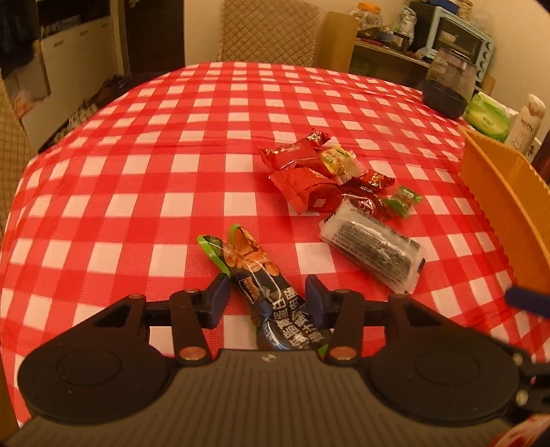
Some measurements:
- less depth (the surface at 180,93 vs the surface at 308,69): the surface at 180,93
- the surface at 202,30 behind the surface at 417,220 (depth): 79.9 cm
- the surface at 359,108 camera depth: 39.6 cm
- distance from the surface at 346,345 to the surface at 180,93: 42.9 cm
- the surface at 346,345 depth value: 6.3 cm
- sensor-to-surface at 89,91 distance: 183.4 cm
